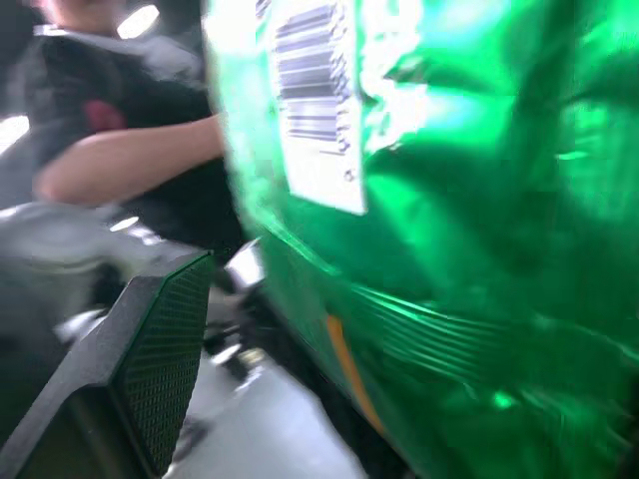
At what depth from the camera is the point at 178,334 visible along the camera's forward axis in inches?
3.06

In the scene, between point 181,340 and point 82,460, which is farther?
point 181,340

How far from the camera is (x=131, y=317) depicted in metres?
0.067

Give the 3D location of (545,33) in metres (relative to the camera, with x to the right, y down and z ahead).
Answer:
(0.037, -0.033, 0.062)

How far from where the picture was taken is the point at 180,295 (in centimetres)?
8.0

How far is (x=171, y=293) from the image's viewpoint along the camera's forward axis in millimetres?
76

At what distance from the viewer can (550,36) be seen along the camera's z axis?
0.204 ft

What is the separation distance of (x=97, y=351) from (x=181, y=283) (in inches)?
0.85

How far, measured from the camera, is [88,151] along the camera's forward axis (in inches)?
17.36

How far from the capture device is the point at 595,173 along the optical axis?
0.213 ft

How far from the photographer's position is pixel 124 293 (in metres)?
0.076

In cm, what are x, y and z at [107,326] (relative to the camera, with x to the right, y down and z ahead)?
(-3.6, 1.5, 6.8)

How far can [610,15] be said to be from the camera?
0.063 meters

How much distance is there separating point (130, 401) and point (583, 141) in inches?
3.29

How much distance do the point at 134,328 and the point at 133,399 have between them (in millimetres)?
11

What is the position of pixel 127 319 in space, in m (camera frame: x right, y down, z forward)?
(-0.032, 0.014, 0.067)

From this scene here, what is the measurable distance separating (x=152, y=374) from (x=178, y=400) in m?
0.013

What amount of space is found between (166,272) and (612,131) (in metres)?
0.083
